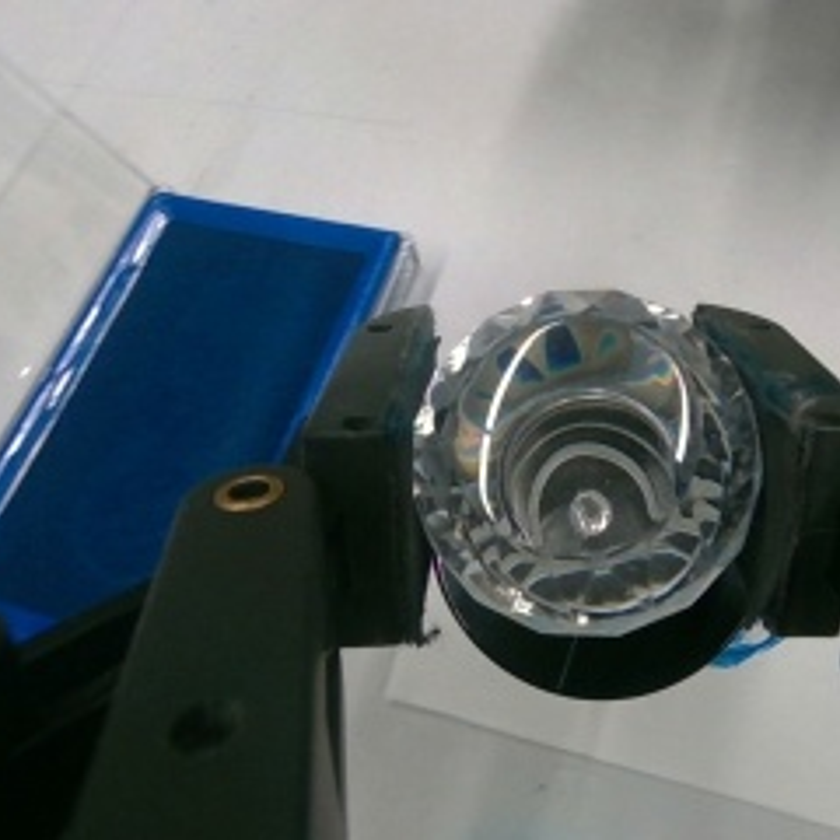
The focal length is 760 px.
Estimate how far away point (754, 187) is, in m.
0.229
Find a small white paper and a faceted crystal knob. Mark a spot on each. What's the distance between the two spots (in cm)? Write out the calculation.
Small white paper: pixel (743, 733), depth ≈ 16.8 cm
Faceted crystal knob: pixel (589, 463), depth ≈ 9.3 cm
Offset in the image plane ≈ 7.6 cm
Depth offset = 16.8 - 9.3 = 7.5 cm
Total distance = sqrt(offset in the image plane^2 + depth offset^2) = sqrt(7.6^2 + 7.5^2) = 10.7 cm
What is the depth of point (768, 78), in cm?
24.7
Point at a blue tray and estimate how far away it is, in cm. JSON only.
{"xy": [239, 288], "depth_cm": 21.6}
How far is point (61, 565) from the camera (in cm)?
18.6
